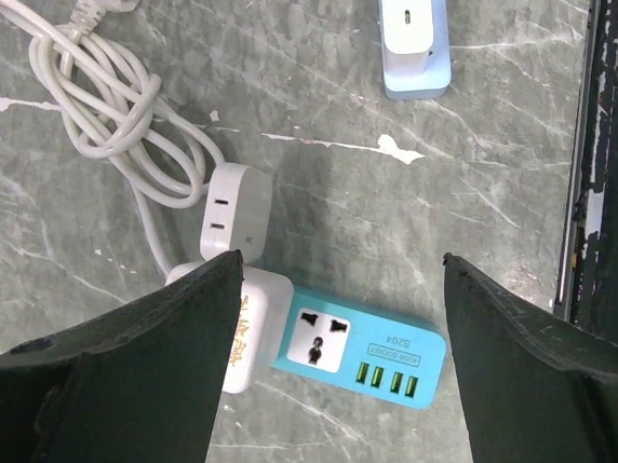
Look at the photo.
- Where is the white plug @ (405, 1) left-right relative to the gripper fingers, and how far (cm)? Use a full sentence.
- The arm's lateral step to align the jaws with the white plug @ (405, 1) is 2.9 centimetres right.
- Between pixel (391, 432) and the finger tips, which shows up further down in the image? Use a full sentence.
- Pixel (391, 432) is further down in the image.
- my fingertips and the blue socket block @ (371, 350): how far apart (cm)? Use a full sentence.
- Right now, the blue socket block @ (371, 350) is 15.8 centimetres from the gripper tips.
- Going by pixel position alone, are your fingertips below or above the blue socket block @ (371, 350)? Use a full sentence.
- In the shot, the fingertips are above the blue socket block @ (371, 350).
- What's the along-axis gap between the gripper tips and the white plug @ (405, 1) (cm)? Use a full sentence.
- Ignoring sideways offset, the white plug @ (405, 1) is ahead of the fingertips along the tool axis by 17.7 centimetres.
